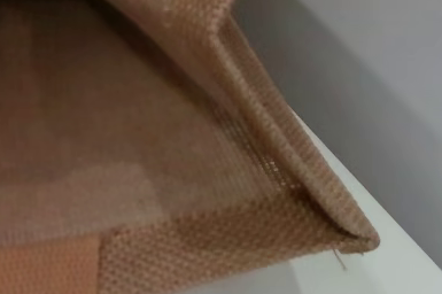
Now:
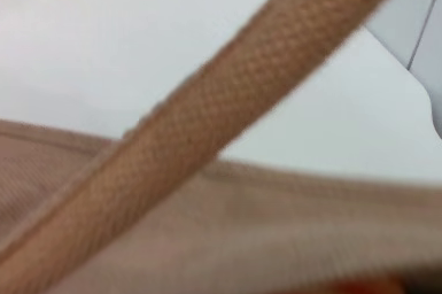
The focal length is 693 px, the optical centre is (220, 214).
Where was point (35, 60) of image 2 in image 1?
out of view
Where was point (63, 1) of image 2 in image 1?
out of view
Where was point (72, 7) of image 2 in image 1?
out of view
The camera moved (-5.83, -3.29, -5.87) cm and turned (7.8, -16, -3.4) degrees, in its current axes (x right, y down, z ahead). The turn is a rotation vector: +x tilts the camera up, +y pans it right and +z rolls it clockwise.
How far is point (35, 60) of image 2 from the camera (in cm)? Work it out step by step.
Match in image 1: out of view, so can't triangulate
Depth by eye ≈ 42.2 cm
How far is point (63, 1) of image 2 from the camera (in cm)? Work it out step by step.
Match in image 1: out of view, so can't triangulate
Depth by eye ≈ 47.4 cm
